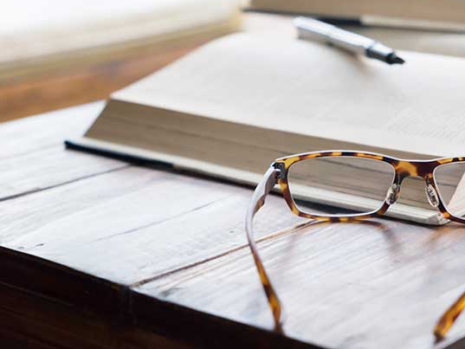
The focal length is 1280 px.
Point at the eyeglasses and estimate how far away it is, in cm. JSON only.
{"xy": [381, 192], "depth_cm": 68.6}
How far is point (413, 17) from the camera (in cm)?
97.0
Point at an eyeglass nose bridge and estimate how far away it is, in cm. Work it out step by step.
Location: (428, 190)
Endpoints: (389, 187), (437, 193)
Apparent size = sqrt((437 - 389)^2 + (193 - 187)^2) = 48 px
Real size: about 2.5 cm
Distance from the camera = focal length * real size / apparent size = 1280 * 2.5 / 48 = 66.7 cm
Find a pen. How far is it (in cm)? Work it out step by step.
Location: (345, 40)
Endpoints: (293, 22), (403, 60)
Apparent size = sqrt((403 - 293)^2 + (60 - 22)^2) = 116 px
Real size: about 7.8 cm
Distance from the camera = focal length * real size / apparent size = 1280 * 7.8 / 116 = 86.1 cm
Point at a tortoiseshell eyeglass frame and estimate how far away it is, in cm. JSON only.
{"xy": [402, 174], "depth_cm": 66.4}
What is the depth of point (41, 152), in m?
0.789
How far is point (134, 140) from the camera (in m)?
0.786
